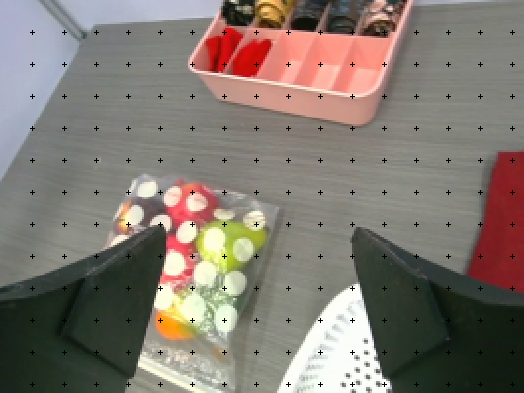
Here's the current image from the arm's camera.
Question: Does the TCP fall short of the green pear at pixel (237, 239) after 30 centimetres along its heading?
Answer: nope

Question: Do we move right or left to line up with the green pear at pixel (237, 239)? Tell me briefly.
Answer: Left, judging by the image.

